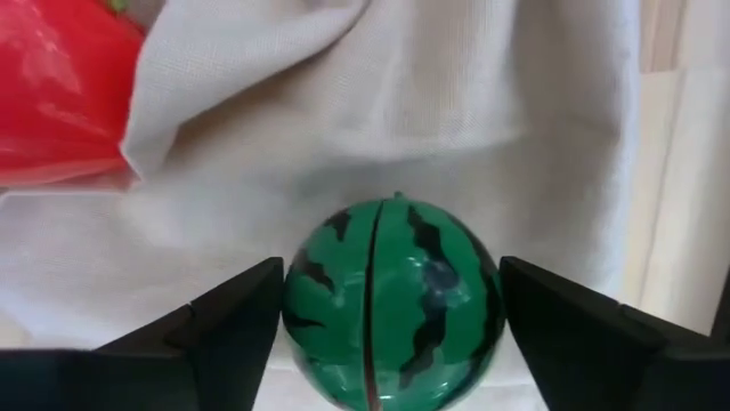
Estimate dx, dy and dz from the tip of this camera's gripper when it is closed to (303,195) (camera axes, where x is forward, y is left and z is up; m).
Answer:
(0.001, 0.028, 0.022)

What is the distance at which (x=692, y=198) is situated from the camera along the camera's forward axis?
0.145 m

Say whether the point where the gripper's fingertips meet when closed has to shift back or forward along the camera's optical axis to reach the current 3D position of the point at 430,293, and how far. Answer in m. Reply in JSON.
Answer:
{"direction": "back", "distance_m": 0.027}

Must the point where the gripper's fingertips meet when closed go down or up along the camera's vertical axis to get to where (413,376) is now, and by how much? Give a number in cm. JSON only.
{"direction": "down", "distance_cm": 1.9}

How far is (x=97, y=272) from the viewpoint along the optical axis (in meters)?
0.123

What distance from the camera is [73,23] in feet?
0.254

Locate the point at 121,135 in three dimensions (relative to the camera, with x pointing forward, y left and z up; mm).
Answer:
(85, 56, 17)

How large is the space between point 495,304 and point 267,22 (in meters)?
0.089

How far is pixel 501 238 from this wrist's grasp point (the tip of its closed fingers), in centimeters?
4.3

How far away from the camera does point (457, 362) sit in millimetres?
83

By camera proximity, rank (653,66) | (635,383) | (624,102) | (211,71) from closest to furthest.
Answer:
1. (635,383)
2. (211,71)
3. (624,102)
4. (653,66)

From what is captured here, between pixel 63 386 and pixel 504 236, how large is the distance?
122 mm

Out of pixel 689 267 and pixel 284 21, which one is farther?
pixel 689 267

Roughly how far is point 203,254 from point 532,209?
11.2cm

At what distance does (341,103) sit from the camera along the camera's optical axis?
0.096 metres

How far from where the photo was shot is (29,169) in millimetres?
79

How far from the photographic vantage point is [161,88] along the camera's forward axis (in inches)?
3.14

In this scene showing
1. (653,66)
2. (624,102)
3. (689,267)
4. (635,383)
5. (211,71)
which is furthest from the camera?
(689,267)

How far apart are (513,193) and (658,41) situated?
0.072 m

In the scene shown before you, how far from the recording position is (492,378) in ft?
0.491

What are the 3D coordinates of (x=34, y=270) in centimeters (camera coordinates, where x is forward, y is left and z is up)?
(12.0, 10.7, -2.0)

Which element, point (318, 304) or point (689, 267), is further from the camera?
point (689, 267)

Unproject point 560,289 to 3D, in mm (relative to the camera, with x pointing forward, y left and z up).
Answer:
(82, -45, -18)

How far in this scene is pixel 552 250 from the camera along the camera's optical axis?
0.410ft

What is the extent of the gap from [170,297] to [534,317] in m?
0.116

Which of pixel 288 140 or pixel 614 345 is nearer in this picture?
pixel 614 345

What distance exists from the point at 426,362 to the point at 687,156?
0.135 metres
